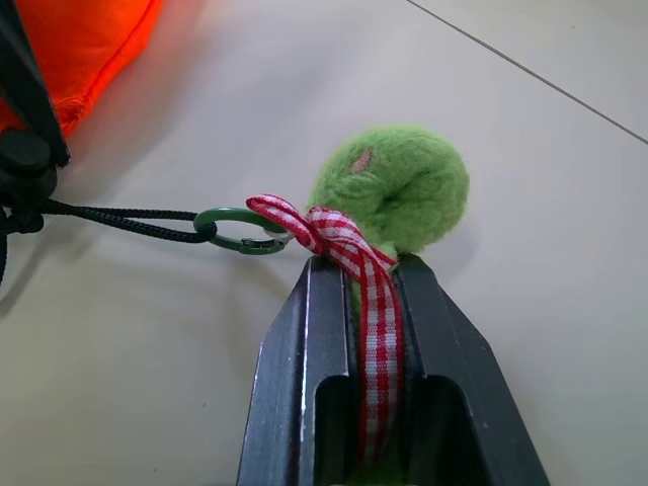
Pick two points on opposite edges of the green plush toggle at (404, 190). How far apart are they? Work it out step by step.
True span ≈ 3.3 cm
Opposite edges: (334, 151), (458, 220)
Apparent span = sqrt((458 - 334)^2 + (220 - 151)^2) = 142 px
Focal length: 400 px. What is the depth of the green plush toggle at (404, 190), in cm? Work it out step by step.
Depth = focal length * true span / apparent span = 400 * 3.3 / 142 = 9.3 cm
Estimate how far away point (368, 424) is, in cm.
6.2
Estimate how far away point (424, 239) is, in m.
0.091
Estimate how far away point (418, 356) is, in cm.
5.9
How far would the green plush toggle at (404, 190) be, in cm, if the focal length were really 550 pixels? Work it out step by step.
Depth = focal length * true span / apparent span = 550 * 3.3 / 142 = 12.8 cm
